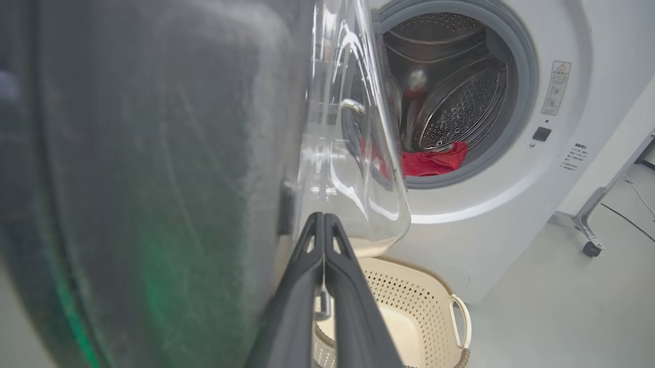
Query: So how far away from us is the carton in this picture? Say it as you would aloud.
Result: Not in the image.
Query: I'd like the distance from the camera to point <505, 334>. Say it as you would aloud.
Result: Sixty-one centimetres.
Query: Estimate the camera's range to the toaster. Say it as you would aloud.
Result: Not in the image.
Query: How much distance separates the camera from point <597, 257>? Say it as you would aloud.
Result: Ninety-five centimetres.
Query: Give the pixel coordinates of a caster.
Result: <591, 251>
